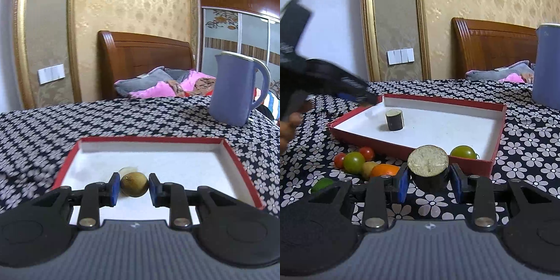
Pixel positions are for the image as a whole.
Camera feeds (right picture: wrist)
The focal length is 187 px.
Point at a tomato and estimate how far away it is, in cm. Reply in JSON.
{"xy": [463, 152], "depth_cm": 24.1}
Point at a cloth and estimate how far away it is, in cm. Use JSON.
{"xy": [544, 141], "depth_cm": 28.5}
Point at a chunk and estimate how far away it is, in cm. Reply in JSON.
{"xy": [428, 166], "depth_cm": 12.4}
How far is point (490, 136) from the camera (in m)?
0.321
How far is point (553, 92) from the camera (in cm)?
41.1
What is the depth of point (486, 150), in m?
0.286
